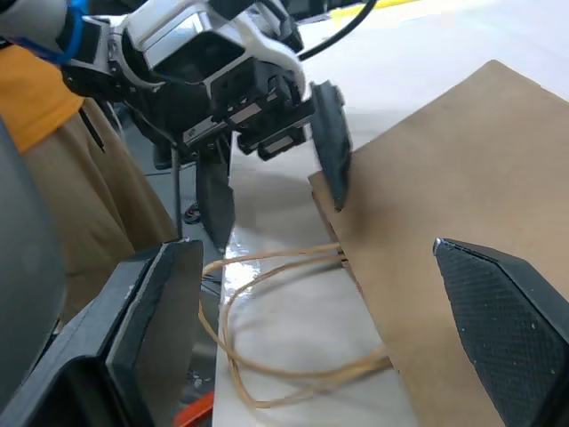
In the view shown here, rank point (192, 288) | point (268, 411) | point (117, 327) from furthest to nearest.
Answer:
point (268, 411), point (192, 288), point (117, 327)

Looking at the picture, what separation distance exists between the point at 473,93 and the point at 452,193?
0.074m

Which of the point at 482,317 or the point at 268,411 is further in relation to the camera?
the point at 268,411

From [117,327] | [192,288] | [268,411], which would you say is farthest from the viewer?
[268,411]

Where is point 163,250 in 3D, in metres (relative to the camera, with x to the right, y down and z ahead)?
(-0.026, 0.008, 0.079)

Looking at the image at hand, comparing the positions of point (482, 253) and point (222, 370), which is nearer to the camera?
point (482, 253)

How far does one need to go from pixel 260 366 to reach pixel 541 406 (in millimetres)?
141

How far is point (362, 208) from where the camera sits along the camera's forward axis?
204mm

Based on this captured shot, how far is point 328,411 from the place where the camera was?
0.520 feet

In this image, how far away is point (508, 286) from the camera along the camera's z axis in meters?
0.069

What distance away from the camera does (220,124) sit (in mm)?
214

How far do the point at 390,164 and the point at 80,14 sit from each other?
8.25 inches

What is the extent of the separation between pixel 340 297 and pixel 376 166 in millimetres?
81

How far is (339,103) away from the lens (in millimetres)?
221

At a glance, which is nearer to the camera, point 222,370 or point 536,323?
point 536,323

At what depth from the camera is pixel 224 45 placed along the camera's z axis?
16.1 cm

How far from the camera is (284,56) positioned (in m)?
0.192

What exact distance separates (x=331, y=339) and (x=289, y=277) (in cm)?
4.9

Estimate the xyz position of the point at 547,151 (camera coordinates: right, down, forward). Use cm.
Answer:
(12.6, -2.9, 16.3)

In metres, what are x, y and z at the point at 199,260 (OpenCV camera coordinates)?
(-0.022, 0.013, 0.098)

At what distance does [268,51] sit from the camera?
0.182 metres

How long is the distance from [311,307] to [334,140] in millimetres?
97

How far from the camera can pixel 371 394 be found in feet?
0.517
